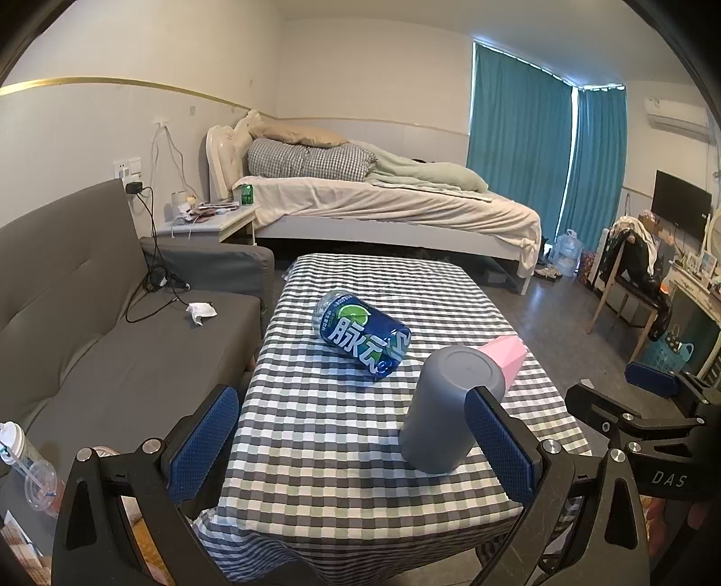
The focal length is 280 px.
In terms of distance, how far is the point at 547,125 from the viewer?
7.259 ft

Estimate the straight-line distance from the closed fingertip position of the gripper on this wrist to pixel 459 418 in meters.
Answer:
0.10

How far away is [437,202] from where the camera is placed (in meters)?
1.47

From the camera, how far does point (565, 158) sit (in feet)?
7.81

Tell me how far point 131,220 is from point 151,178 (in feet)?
1.09

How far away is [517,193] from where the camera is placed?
2.73 meters

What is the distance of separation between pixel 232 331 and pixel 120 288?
0.47m

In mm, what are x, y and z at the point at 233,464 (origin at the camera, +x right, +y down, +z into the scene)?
(-105, 141, 206)

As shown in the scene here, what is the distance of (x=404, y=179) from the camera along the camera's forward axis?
5.949ft

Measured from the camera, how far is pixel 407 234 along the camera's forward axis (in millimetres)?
1555

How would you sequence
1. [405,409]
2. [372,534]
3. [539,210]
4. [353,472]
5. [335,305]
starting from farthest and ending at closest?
[539,210] > [335,305] > [405,409] > [353,472] > [372,534]

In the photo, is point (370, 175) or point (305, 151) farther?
point (370, 175)

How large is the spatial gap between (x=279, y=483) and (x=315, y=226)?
1492 mm

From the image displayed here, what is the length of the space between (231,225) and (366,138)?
211.5 cm

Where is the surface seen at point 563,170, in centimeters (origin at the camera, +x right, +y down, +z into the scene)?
(277.0, -179.4, 247.0)

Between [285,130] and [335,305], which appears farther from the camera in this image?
[285,130]

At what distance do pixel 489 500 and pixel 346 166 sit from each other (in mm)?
1742

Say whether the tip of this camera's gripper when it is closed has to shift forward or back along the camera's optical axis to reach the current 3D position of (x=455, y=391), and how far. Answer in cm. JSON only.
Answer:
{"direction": "forward", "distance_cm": 4.3}

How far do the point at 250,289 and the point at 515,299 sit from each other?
1.64 metres

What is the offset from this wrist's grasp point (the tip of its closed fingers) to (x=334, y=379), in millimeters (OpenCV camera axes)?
(-18, 47, 181)

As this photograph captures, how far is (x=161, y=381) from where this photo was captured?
0.52 metres

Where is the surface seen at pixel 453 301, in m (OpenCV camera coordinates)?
(0.195, -0.013, 0.498)

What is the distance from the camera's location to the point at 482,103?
2231 mm

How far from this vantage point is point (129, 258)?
739mm

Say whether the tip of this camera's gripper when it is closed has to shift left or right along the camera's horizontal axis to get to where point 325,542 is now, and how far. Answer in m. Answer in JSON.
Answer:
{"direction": "left", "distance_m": 0.019}

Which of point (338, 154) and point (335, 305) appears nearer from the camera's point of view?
point (335, 305)

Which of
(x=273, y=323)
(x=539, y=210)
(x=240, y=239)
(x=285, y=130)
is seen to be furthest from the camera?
(x=539, y=210)
